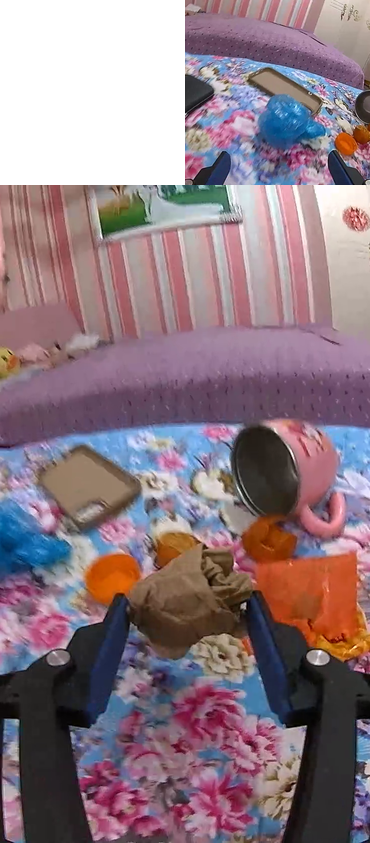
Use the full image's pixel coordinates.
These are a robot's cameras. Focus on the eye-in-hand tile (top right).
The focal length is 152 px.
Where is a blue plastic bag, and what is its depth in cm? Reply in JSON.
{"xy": [287, 120], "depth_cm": 17.1}
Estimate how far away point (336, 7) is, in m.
1.781
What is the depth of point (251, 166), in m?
0.161
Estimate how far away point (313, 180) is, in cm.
16.8
